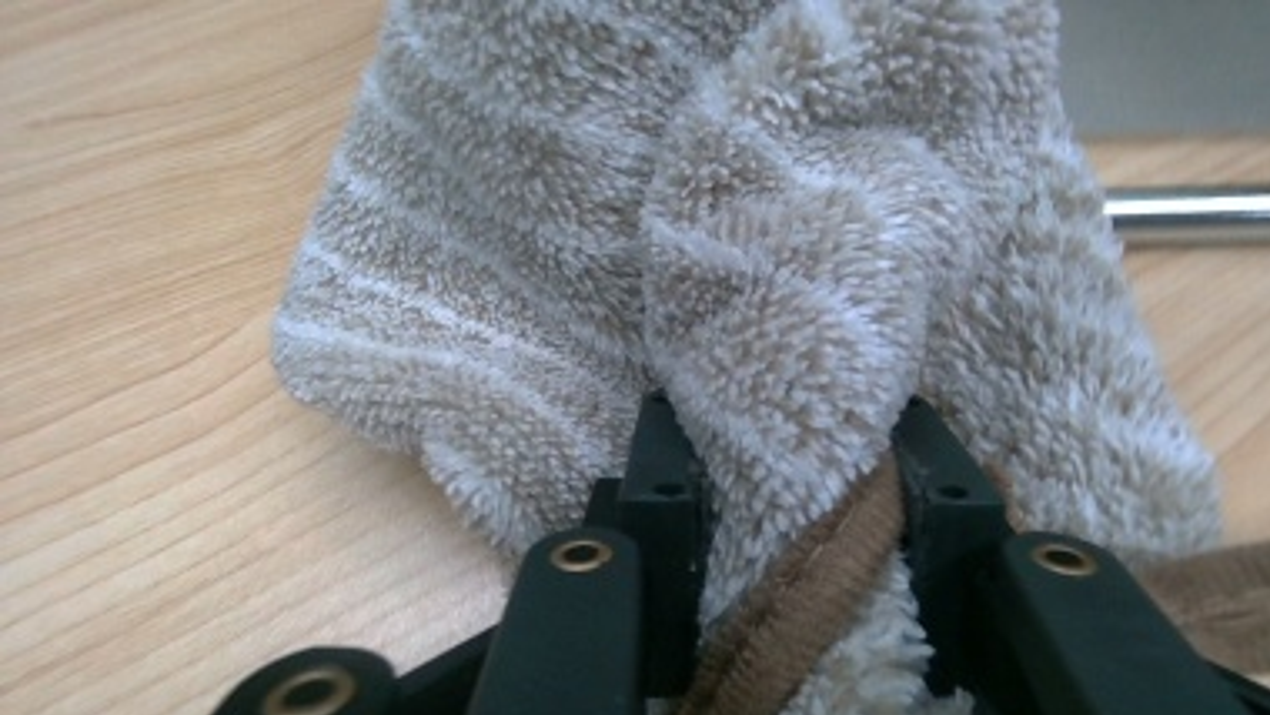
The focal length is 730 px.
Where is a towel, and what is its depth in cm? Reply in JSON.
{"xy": [787, 285], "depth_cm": 8.5}
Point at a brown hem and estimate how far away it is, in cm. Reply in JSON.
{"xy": [787, 643], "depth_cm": 7.5}
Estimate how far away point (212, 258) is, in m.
0.152
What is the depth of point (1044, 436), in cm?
8.9
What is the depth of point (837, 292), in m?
0.083
